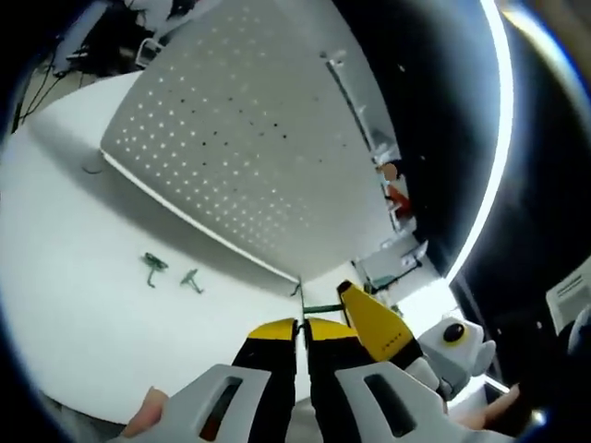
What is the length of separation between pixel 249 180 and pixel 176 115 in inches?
6.78

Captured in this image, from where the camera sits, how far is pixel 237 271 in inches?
16.79

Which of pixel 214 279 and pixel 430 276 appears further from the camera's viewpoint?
pixel 430 276

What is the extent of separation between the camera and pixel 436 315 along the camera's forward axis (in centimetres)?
381.1

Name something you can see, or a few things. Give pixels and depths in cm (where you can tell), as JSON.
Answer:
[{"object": "white table", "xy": [75, 278]}, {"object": "white perforated mounting plate", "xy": [249, 139], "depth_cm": 27.9}]

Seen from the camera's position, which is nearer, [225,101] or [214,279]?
[225,101]

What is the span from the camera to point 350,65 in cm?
202.8

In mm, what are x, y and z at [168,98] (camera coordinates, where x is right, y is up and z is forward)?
(-186, 183, 190)

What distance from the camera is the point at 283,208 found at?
0.400 m

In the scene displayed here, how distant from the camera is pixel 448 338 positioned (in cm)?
11.5

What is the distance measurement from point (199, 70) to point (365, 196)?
0.407 meters

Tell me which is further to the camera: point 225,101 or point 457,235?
point 457,235

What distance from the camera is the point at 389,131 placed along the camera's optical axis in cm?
299.1

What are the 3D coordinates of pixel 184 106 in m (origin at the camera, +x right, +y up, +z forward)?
(-0.165, 0.172, 0.209)

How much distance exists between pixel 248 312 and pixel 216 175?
28.1cm

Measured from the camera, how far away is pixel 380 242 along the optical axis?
1.976 feet

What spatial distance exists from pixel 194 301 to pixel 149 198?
205mm

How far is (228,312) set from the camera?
33.1 cm
